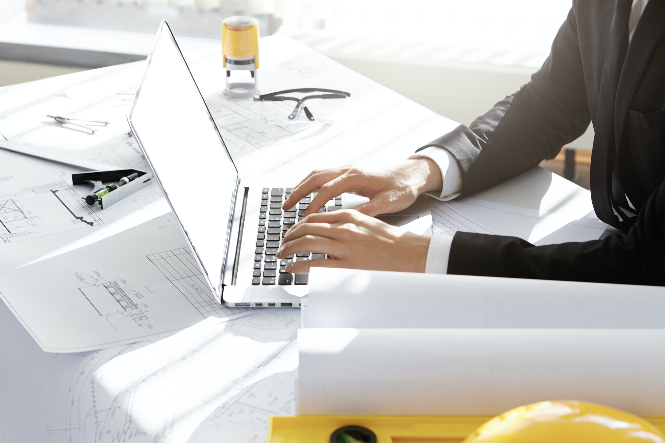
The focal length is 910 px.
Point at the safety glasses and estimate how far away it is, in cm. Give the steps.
Position in the image: (304, 106)
Endpoints: (254, 101), (349, 102)
Apparent size = sqrt((349 - 254)^2 + (102 - 101)^2) = 95 px
True size ≈ 14.9 cm
Depth = focal length * true size / apparent size = 910 * 14.9 / 95 = 142.7 cm
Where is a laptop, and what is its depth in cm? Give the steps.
Position in the image: (220, 191)
Endpoints: (143, 74), (297, 306)
Apparent size = sqrt((297 - 143)^2 + (306 - 74)^2) = 278 px
True size ≈ 30.8 cm
Depth = focal length * true size / apparent size = 910 * 30.8 / 278 = 100.8 cm
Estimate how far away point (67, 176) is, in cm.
120.7
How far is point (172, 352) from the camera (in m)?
0.90
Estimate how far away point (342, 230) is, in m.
0.99
